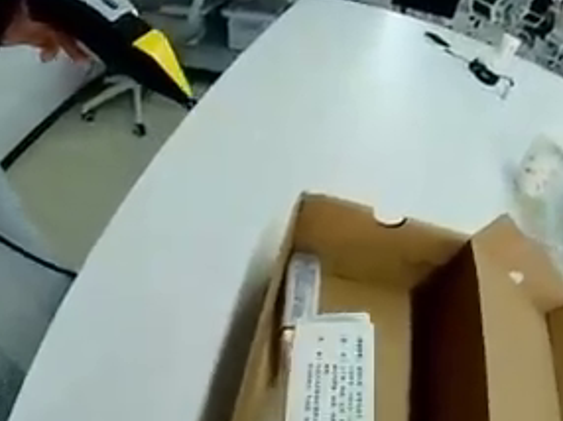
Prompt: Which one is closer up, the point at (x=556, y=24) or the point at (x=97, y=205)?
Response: I'd say the point at (x=97, y=205).

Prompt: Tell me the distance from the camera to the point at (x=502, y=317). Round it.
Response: The camera is 11 inches from the point at (x=502, y=317).

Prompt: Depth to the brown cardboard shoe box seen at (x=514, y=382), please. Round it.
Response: Depth: 10 inches.

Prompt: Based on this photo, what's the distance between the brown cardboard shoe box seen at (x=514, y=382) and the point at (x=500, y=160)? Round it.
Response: Somewhere around 20 inches.

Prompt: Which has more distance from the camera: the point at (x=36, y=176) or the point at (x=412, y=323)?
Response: That's the point at (x=36, y=176).

